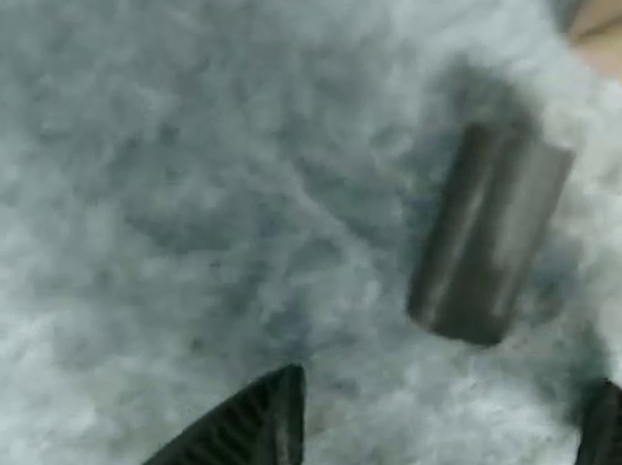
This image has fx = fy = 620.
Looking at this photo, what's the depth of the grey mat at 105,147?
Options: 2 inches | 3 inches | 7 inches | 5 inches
5 inches
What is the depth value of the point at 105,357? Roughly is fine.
5 inches.
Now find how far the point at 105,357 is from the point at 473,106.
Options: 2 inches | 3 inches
3 inches
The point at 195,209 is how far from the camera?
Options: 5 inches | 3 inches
5 inches
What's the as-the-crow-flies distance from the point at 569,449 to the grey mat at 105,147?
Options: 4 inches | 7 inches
4 inches
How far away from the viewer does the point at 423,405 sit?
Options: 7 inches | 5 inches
5 inches
